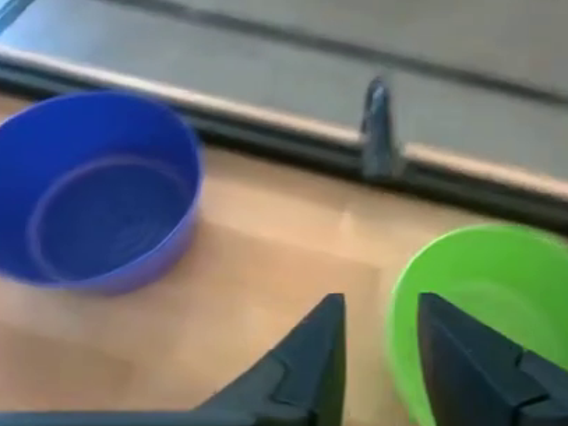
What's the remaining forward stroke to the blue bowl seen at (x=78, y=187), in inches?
around 6.8 in
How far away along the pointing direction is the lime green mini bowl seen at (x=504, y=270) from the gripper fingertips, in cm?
around 13.8 cm
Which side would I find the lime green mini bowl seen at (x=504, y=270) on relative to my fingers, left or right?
right
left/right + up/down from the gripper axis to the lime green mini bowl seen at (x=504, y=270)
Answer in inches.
right by 3.0 in, down by 1.9 in
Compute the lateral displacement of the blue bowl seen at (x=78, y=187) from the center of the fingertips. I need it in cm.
left by 17.6 cm
